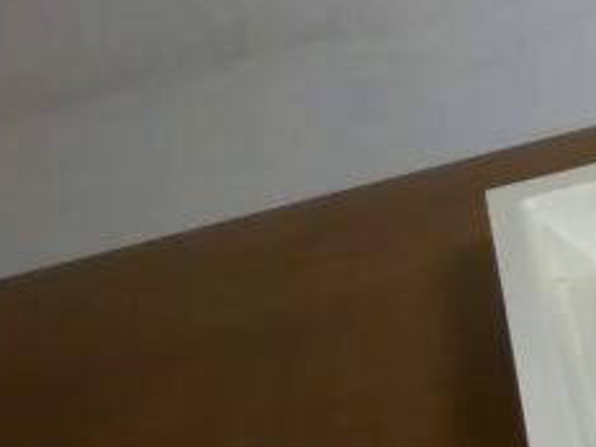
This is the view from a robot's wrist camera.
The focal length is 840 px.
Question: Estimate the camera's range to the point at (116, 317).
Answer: 22.4 inches.

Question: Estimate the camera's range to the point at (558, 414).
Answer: 10.7 inches.

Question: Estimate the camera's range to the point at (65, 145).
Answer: 25.1 inches.

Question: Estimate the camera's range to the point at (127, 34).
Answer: 23.5 inches.

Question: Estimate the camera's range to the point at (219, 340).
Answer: 19.6 inches.

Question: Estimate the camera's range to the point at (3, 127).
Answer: 25.2 inches.

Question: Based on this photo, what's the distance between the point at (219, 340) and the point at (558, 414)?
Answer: 10.3 inches.

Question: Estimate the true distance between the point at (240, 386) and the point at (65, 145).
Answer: 10.6 inches.

